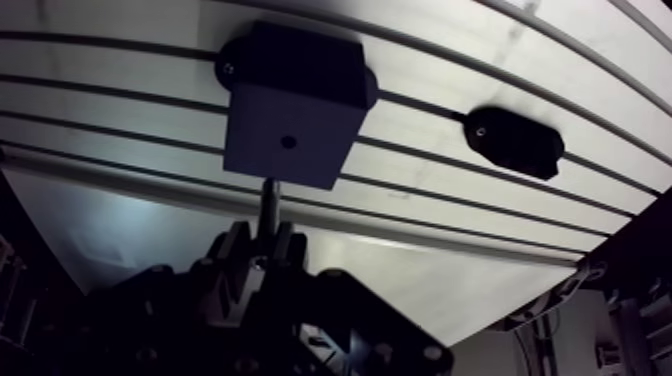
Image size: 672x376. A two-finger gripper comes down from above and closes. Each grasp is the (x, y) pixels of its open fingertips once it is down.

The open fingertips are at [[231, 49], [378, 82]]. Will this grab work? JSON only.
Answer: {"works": true}

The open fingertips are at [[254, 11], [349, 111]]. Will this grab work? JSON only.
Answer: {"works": false, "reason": "finger_hits_object"}

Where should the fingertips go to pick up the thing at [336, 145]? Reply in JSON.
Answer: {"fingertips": [[229, 71], [370, 98]]}

